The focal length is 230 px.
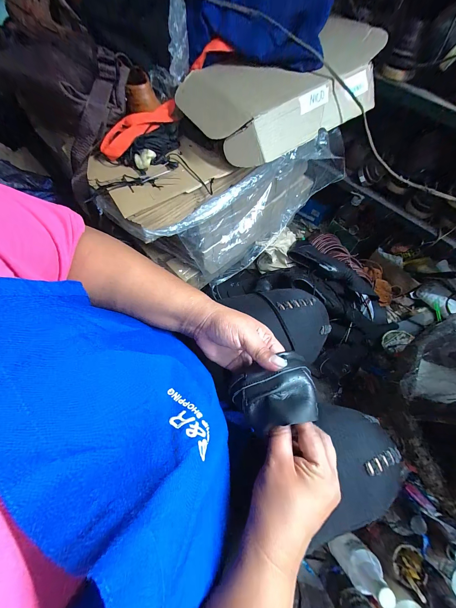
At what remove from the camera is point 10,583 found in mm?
97

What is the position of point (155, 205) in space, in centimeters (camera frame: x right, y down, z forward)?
(-13.1, -17.6, 42.0)

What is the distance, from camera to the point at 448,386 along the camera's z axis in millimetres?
379

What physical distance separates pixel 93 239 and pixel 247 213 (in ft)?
1.140

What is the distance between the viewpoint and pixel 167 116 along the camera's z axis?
0.469m

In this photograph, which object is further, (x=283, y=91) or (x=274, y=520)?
(x=283, y=91)

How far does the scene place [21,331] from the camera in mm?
160

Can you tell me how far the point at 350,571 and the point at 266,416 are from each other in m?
0.531

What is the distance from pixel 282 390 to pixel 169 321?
15.8 centimetres

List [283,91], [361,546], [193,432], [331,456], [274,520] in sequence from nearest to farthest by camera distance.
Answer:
[193,432], [274,520], [331,456], [283,91], [361,546]

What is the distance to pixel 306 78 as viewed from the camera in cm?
41.0

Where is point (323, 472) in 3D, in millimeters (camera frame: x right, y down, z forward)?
(85, 149, 207)

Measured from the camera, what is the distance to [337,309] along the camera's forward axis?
707mm

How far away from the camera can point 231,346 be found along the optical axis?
275mm

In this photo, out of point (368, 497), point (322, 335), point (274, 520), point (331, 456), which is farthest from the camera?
point (322, 335)

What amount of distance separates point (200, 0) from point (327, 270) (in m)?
0.640

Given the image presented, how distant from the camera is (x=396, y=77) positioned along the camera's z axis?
0.460m

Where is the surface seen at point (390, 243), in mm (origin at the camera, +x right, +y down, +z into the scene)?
(531, -196, 765)

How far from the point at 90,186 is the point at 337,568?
976mm

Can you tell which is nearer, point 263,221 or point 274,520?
point 274,520

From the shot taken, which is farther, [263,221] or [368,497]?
[263,221]

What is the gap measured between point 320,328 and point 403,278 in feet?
1.973

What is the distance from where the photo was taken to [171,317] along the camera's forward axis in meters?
0.294
